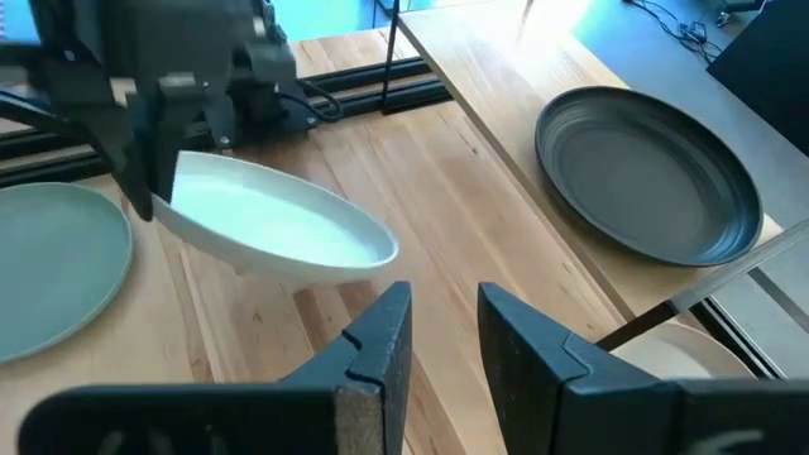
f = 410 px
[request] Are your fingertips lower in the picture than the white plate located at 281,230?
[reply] Yes.
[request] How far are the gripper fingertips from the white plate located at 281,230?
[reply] I'd put it at 25.7 centimeters.
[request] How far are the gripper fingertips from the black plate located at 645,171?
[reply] I'd put it at 34.2 centimeters.
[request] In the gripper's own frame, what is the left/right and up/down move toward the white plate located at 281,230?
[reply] The sideways and vertical offset from the gripper's axis to the white plate located at 281,230 is 11.9 centimeters left and 6.4 centimeters down.
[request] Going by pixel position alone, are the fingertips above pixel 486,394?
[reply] Yes.
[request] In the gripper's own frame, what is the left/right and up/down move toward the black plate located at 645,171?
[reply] The gripper should go 20.2 centimeters right and 2.7 centimeters down.
